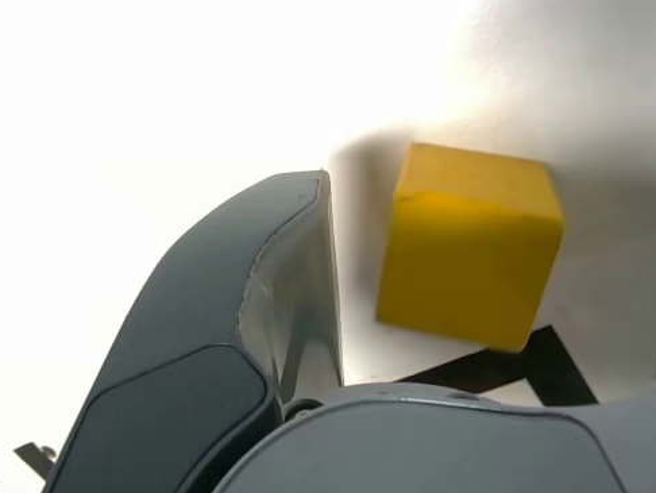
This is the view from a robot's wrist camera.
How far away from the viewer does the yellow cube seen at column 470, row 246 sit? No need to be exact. roughly 0.12m
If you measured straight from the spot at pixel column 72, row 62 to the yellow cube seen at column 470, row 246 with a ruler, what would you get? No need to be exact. roughly 0.14m
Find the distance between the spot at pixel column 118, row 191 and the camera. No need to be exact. roughly 0.19m
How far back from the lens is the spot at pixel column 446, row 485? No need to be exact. roughly 0.05m
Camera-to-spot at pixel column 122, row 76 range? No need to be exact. roughly 0.17m
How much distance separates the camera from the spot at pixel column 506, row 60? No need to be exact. roughly 0.14m
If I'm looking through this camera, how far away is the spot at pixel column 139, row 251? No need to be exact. roughly 0.21m
